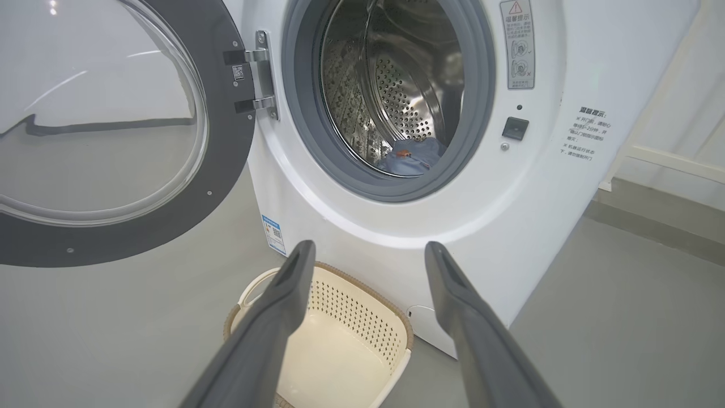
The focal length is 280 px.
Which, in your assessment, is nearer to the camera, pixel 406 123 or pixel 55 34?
pixel 55 34

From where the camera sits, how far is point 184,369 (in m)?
0.493

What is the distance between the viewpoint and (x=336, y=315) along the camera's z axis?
568 millimetres

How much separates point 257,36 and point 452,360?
0.647 meters

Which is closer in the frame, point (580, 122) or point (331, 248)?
point (580, 122)

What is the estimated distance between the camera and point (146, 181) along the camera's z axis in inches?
15.07

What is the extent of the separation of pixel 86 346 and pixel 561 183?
2.708ft

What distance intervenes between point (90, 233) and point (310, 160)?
1.070ft

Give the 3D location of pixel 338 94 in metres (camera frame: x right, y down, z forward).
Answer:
(-0.042, -0.237, 0.598)

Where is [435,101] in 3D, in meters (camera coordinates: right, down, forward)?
(0.181, -0.239, 0.639)

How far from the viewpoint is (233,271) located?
0.685 m

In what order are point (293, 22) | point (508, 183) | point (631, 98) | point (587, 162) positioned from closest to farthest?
point (631, 98) → point (587, 162) → point (508, 183) → point (293, 22)

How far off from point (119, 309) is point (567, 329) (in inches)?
37.60

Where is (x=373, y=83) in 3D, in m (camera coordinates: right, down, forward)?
(0.037, -0.285, 0.651)

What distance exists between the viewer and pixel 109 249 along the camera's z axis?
38.6 centimetres

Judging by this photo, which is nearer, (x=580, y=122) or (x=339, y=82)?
(x=580, y=122)

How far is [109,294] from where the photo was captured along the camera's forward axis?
0.616 m

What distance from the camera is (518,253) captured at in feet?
1.074

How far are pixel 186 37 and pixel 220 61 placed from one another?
50 millimetres

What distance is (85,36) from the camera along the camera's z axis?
11.12 inches

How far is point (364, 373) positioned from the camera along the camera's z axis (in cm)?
49.9

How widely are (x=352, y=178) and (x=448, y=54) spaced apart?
0.383 m

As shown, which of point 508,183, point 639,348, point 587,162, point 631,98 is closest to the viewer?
point 631,98
